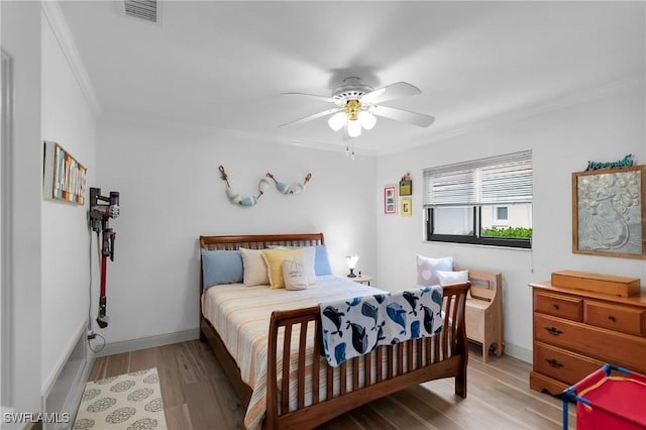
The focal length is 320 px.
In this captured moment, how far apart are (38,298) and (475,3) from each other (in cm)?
255

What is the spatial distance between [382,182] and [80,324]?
396 cm

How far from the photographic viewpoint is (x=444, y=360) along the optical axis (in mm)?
2424

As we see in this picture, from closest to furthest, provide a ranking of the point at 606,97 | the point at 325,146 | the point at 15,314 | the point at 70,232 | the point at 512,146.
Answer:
the point at 15,314, the point at 70,232, the point at 606,97, the point at 512,146, the point at 325,146

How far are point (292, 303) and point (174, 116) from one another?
7.47ft

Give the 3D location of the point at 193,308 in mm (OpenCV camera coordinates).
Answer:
(-1474, 1061, 3594)

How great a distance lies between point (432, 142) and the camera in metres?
4.05

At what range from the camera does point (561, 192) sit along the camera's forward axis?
281 cm

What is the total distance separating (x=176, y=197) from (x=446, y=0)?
3107mm

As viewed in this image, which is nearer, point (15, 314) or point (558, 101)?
point (15, 314)

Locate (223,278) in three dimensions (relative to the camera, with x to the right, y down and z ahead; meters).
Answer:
(-1.08, 0.68, 3.42)

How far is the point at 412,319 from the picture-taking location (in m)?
2.17

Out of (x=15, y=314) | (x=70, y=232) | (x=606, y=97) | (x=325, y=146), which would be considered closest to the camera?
(x=15, y=314)

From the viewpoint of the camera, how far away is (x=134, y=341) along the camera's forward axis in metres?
3.28

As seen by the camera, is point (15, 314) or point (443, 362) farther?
point (443, 362)

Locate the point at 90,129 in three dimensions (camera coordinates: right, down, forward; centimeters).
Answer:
(-213, -78, 289)

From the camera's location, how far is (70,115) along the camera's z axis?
211 cm

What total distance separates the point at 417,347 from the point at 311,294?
1123 millimetres

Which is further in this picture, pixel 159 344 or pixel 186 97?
pixel 159 344

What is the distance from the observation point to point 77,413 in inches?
87.1

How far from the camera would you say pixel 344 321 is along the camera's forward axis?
74.2 inches

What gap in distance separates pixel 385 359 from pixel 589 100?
2698 millimetres

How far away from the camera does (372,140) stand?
4.30 m
